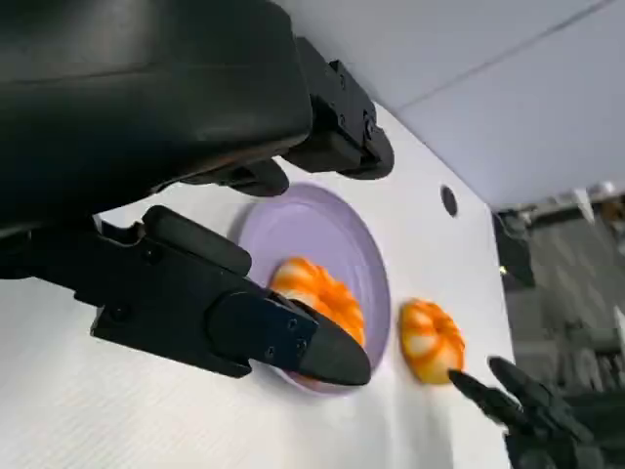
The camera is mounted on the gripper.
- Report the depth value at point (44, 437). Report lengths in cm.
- 20.6 centimeters or so.
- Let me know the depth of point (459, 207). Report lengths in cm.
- 68.9 centimeters.
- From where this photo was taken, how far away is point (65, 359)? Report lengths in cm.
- It's roughly 22.3 centimeters from the lens.
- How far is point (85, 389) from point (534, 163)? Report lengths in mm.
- Looks like 696 millimeters.
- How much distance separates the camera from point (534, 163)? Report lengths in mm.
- Its depth is about 651 millimeters.
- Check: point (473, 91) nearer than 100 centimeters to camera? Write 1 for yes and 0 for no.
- 1
